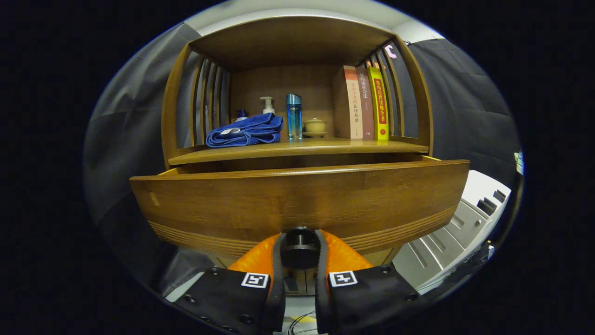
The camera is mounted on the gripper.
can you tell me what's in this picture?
a gripper with orange and black fingers is in front of a wooden cabinet with a partly open drawer, and the shelf above holds a folded blue cloth, some bottles, a small lidded pot and a few books.
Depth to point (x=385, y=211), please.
about 14.2 cm
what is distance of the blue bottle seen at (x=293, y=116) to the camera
about 51.1 cm
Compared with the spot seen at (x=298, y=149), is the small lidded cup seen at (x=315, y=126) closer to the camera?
no
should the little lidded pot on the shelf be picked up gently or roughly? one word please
gently
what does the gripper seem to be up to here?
it seems to be opening or closing the wooden drawer.
